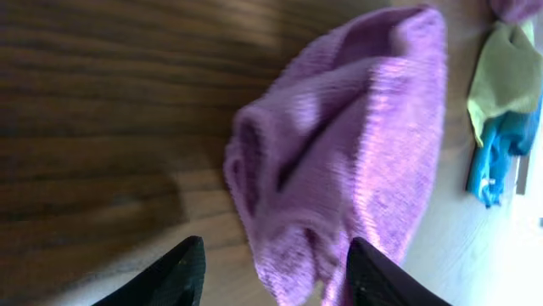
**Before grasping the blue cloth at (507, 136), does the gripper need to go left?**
No

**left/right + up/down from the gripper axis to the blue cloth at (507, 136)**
0.334 m right; 0.077 m down

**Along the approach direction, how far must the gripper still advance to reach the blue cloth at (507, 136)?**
0.291 m

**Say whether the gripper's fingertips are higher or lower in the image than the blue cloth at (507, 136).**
Lower

